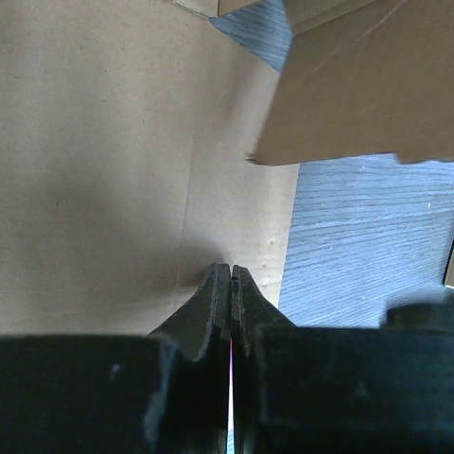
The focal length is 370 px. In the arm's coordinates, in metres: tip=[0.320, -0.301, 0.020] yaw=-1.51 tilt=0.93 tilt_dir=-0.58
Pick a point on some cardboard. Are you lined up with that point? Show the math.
Cardboard: pixel (96, 125)
Going straight down, the gripper lands at: (219, 270)
Error right in the picture ≈ -0.048 m
Error up in the picture ≈ 0.056 m
Picture right, in the arm's axes = (cos(yaw), sin(yaw)) = (cos(-1.51), sin(-1.51)) = (0.061, -0.998)
Picture up, in the arm's axes = (-sin(yaw), cos(yaw)) = (0.998, 0.061)
Move = error right * picture right + error up * picture up = -0.048 * (0.061, -0.998) + 0.056 * (0.998, 0.061) = (0.053, 0.051) m
New position = tip + move = (0.320, -0.301) + (0.053, 0.051) = (0.373, -0.250) m
Length of the move = sqrt(0.053^2 + 0.051^2) = 0.074 m
Lined up (within 0.02 m)? 0.074 >= 0.02, so no
